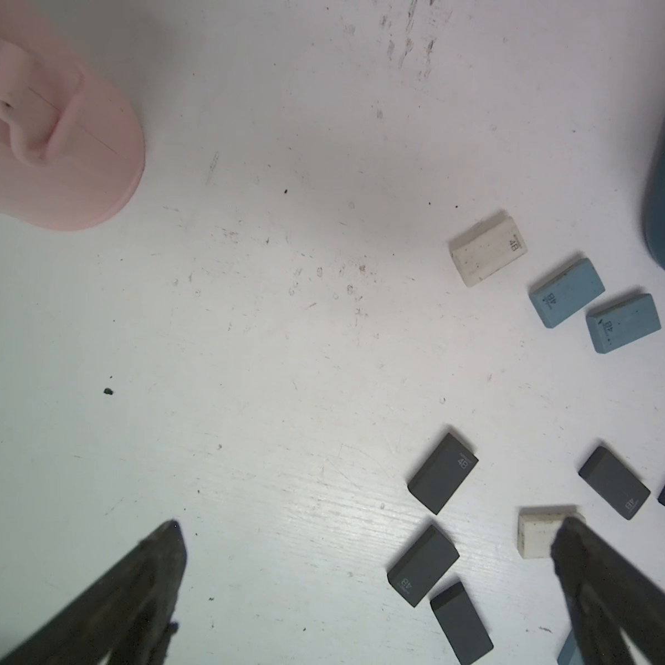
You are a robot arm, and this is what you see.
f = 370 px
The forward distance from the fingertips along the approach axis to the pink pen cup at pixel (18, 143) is 9 centimetres.
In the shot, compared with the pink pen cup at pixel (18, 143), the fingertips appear lower.
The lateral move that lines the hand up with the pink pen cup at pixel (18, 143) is 13 centimetres left.
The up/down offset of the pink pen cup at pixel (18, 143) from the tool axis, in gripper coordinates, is 8 centimetres up.
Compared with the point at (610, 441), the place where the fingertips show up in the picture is lower.
